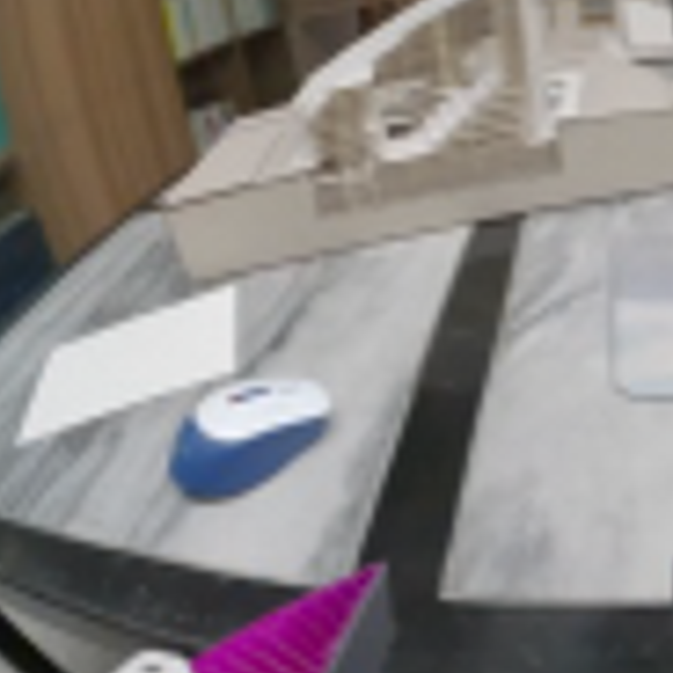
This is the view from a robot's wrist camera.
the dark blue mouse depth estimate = 0.369 m
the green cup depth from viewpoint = not in the image
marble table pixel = column 647, row 442
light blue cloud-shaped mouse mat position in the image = light blue cloud-shaped mouse mat not visible
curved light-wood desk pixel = not visible
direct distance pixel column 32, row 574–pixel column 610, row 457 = 0.357 m
